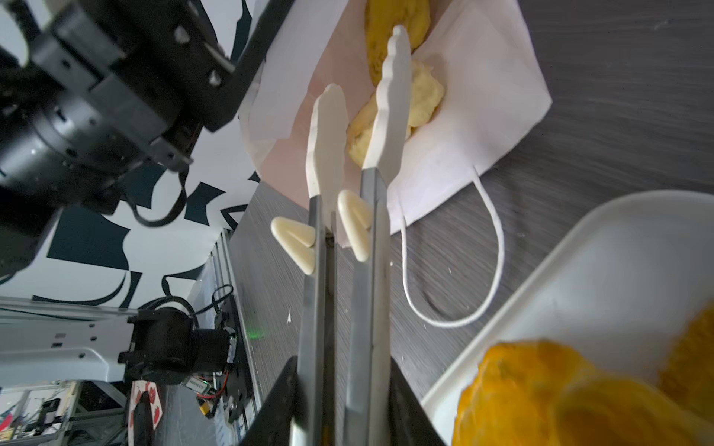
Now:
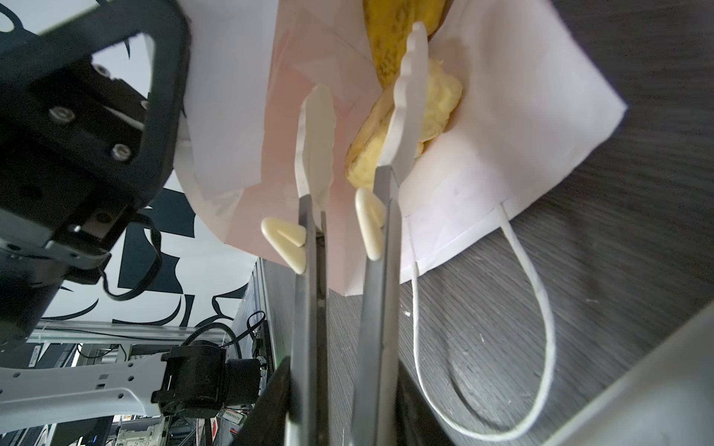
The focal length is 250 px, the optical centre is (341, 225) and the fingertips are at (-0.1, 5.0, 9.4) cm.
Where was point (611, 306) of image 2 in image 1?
[532, 236]
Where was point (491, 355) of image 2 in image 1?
[455, 280]
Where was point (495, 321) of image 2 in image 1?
[459, 257]
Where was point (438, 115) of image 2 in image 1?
[428, 107]
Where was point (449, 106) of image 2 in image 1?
[435, 102]
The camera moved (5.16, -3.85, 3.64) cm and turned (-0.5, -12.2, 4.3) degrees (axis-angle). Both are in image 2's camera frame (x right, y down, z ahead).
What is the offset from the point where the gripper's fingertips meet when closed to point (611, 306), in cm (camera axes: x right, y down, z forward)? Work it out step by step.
Same point in image 1: (532, 236)
Lens distortion: small
With the camera's turn undone = (532, 236) rotated by (0.5, 12.2, -4.3) degrees = (635, 216)
Shift in y = 216 - 306 = -90 px
Pixels from centre = 216 - 225 = -9 px
Depth = (focal length · move down - pixels from centre · move ahead) / shift = (250 · (-3.85) - (-9) · 3.64) / (-90) = (-962.5 - (-32.76)) / (-90) = -929.74 / (-90) = 10.3 cm
Right of the camera ≈ 11.2 cm
Down from the camera ≈ 3.1 cm
Offset = (right, down, depth) - fingertips = (11.2, 3.1, 10.3) - (-0.1, 5.0, 9.4) = (11.3, -1.9, 0.9) cm
Would closing now pinch that exact spot? no
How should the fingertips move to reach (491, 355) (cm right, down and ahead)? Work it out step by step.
Same point in image 1: (455, 280)
Lens distortion: small
With the camera's turn undone = (455, 280) rotated by (0.5, 12.2, -4.3) degrees = (532, 273)
Shift in y = 273 - 355 = -82 px
Pixels from centre = 273 - 225 = 48 px
Depth = (focal length · move down - pixels from centre · move ahead) / shift = (250 · (-3.85) - 48 · 3.64) / (-82) = (-962.5 - 174.72) / (-82) = -1137.22 / (-82) = 13.9 cm
Right of the camera ≈ 8.4 cm
Down from the camera ≈ 6.8 cm
Offset = (right, down, depth) - fingertips = (8.4, 6.8, 13.9) - (-0.1, 5.0, 9.4) = (8.5, 1.8, 4.5) cm
Would closing now pinch that exact spot? no
